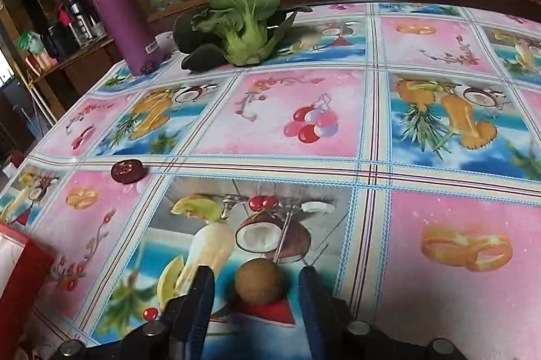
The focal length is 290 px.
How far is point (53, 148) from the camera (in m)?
0.32
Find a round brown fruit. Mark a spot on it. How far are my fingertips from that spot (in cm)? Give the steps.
Where the fingertips would meet: at (258, 278), depth ≈ 12.9 cm
Round brown fruit: at (258, 280), depth ≈ 11.5 cm
Forward = object depth − fingertip depth = 11.5 − 12.9 = -1.4 cm
Right of the fingertips ≈ 0.0 cm
Down from the fingertips ≈ -0.3 cm
Total distance = √(forward² + right² + down²) = √((-1.4)² + 0.0² + (-0.3)²) = 1.4 cm
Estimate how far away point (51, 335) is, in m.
0.14
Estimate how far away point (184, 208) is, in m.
0.18
